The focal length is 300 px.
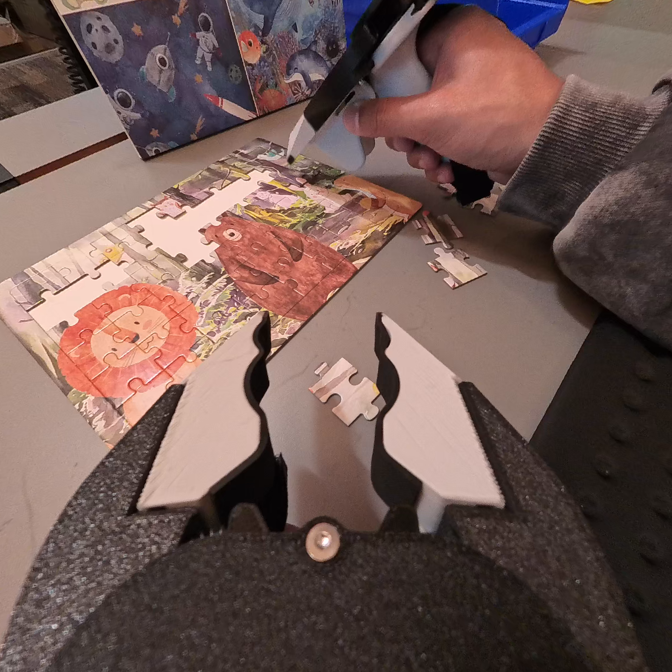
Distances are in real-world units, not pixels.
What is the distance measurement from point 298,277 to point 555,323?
0.610 ft

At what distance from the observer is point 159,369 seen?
0.20m

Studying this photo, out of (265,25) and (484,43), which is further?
(265,25)

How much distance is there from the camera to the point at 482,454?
0.234 feet

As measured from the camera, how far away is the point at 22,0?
238.8 cm

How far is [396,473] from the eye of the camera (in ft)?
0.23

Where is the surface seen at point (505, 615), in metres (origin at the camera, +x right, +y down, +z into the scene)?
(0.024, 0.040, 0.043)

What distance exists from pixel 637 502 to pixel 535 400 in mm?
61

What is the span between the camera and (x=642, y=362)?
0.18 m

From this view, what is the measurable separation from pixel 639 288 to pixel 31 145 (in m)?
0.59

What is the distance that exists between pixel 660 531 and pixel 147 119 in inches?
19.39

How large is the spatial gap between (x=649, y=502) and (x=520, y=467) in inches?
5.02

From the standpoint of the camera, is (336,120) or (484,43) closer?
(484,43)

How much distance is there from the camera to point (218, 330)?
21.1 cm

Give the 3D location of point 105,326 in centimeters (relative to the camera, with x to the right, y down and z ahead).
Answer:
(-16.5, -0.6, 21.2)

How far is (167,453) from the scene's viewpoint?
0.07 metres

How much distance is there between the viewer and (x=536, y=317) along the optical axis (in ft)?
0.71

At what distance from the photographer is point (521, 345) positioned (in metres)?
0.20

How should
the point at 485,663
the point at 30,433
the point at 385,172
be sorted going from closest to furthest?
the point at 485,663
the point at 30,433
the point at 385,172

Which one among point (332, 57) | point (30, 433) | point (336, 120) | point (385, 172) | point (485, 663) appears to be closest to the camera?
point (485, 663)

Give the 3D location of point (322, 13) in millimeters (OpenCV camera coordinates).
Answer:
(-17, -384, 375)

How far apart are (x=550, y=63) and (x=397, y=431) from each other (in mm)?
649

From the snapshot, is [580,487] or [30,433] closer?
[580,487]
